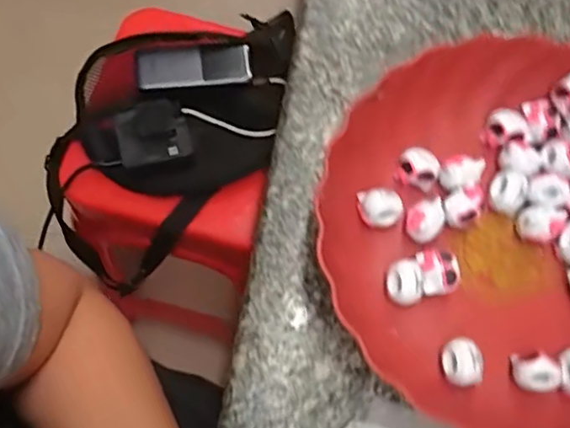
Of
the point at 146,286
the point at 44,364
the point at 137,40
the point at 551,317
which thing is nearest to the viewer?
the point at 44,364

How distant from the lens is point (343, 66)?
1.308 feet

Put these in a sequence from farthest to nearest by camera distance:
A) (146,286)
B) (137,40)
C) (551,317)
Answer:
(146,286), (137,40), (551,317)

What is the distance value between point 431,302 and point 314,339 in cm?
7.7

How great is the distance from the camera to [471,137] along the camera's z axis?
0.380 metres

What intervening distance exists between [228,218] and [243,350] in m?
0.311

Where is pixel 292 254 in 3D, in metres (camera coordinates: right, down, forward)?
(0.005, 0.026, 0.345)

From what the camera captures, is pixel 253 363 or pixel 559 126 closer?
pixel 253 363

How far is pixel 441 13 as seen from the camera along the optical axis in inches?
16.58

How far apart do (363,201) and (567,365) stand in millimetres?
151

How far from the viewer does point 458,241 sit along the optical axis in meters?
0.350

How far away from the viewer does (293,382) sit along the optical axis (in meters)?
0.316

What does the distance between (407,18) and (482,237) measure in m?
0.173

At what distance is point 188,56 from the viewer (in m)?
0.653

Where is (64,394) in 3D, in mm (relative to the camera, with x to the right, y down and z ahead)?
(-121, 99, 290)

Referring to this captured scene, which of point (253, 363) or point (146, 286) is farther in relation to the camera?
point (146, 286)

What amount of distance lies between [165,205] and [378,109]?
1.128 ft

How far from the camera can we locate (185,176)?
25.01 inches

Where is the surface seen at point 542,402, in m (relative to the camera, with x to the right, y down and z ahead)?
(0.149, 0.109, 0.313)

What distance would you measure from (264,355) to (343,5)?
0.261 m

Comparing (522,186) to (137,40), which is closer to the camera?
(522,186)

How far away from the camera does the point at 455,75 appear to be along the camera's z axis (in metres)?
0.359

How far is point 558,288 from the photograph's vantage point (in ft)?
1.115
